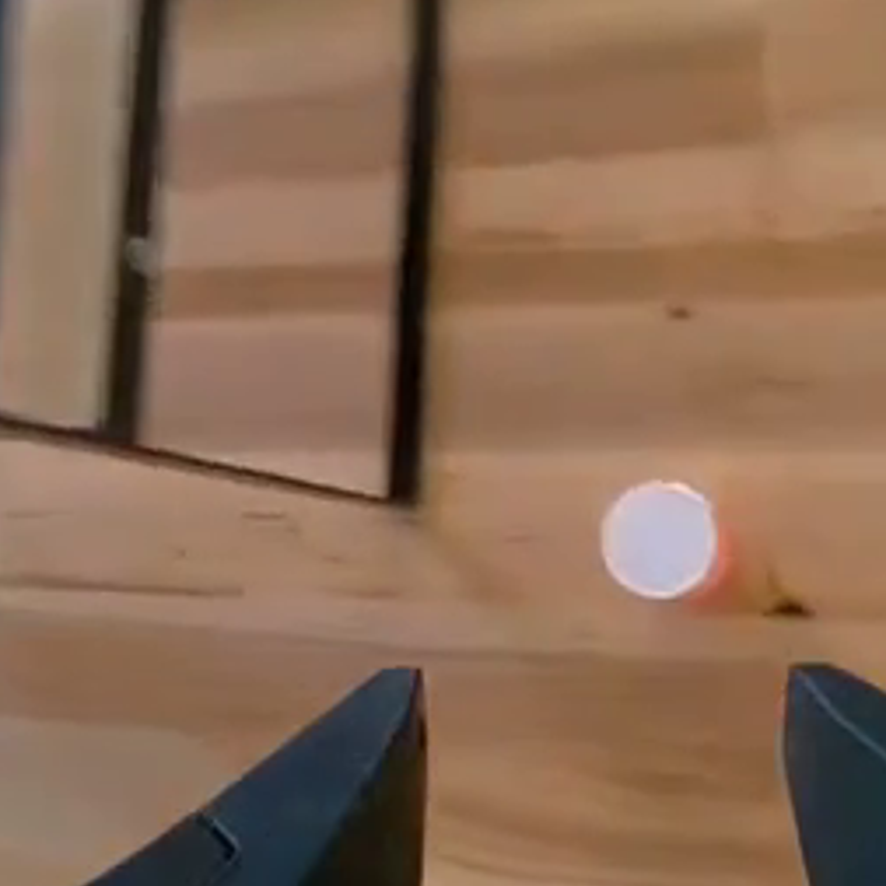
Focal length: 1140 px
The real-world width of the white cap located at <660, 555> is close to 2.6 cm.
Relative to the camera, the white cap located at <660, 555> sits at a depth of 25.9 cm.
